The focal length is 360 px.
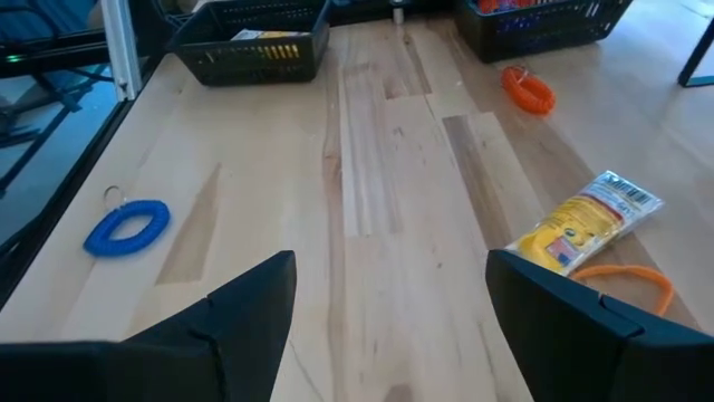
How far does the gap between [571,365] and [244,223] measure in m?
0.227

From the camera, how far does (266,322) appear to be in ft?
0.261

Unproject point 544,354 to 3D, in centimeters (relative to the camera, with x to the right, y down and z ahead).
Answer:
(4.0, 3.4, 7.9)

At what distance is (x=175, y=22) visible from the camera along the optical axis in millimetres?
451

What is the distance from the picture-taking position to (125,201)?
0.950ft

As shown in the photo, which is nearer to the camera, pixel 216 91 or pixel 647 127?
pixel 647 127

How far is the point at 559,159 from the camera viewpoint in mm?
264

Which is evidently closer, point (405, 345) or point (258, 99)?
point (405, 345)

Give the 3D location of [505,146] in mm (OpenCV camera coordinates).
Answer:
(109, -41, 279)

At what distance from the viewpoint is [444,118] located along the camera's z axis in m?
0.311

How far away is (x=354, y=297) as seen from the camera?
211mm

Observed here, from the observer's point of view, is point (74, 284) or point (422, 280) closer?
point (422, 280)

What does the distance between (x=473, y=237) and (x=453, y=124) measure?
4.54 inches

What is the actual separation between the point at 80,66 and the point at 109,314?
1.349 feet

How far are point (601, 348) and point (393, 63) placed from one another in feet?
1.192

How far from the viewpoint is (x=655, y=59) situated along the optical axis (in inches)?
13.04

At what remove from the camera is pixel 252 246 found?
0.804ft

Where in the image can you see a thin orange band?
(630,278)
